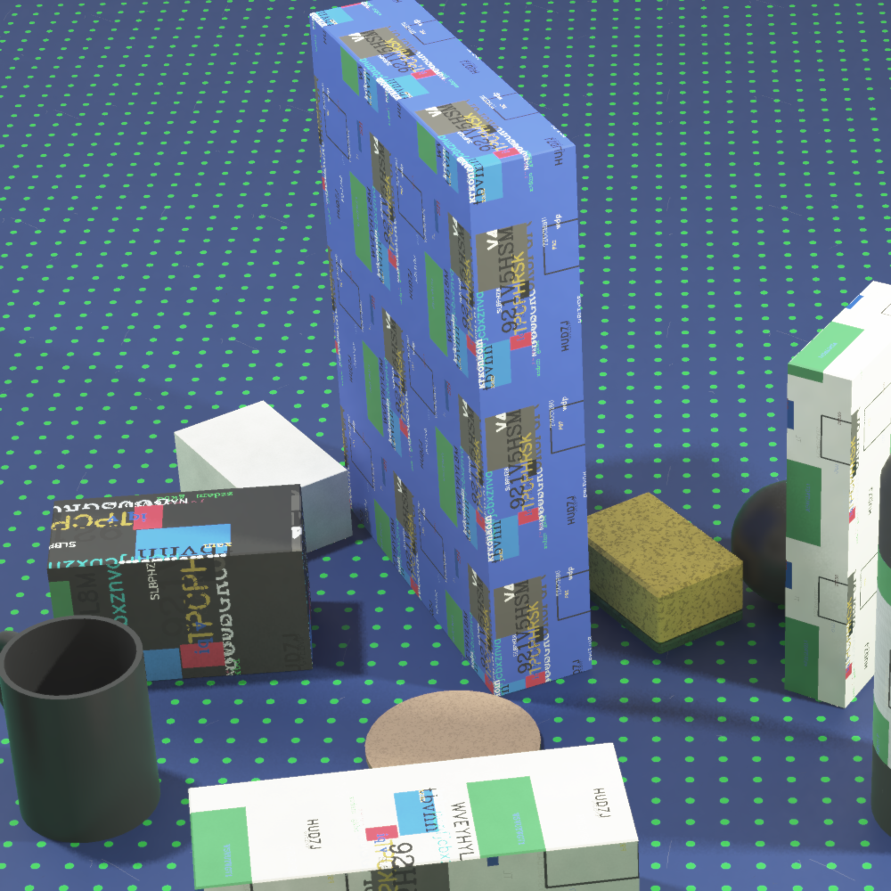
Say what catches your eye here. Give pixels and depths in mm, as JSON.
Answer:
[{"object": "box", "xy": [457, 335], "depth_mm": 1482}, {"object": "block", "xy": [267, 461], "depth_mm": 1694}]

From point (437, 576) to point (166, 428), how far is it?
273mm

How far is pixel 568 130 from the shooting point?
6.997ft

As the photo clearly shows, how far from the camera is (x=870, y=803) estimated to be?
1.479 m

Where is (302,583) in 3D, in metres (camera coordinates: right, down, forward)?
(-0.073, 0.071, 1.568)

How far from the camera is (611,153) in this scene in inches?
82.60

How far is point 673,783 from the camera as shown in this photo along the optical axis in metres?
1.500

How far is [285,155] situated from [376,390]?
529 millimetres

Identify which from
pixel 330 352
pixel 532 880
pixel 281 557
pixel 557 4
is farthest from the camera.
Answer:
pixel 557 4

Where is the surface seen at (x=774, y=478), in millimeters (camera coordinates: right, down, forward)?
(186, 19, 1733)

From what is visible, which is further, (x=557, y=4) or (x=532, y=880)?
(x=557, y=4)

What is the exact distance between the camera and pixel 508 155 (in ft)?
4.661

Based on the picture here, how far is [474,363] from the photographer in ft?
4.819

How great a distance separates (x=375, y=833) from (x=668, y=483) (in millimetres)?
435

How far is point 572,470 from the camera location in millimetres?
1518

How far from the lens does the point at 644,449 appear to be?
1.767 meters

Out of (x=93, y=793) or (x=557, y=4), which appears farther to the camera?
(x=557, y=4)

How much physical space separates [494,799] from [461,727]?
168mm
